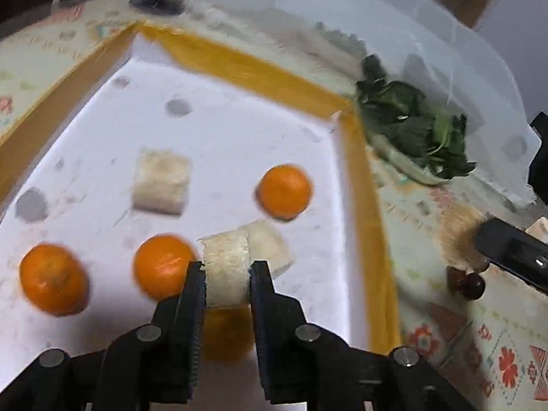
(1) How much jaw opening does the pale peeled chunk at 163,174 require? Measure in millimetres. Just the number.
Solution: 29
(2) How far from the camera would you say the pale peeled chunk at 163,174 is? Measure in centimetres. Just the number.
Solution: 16.9
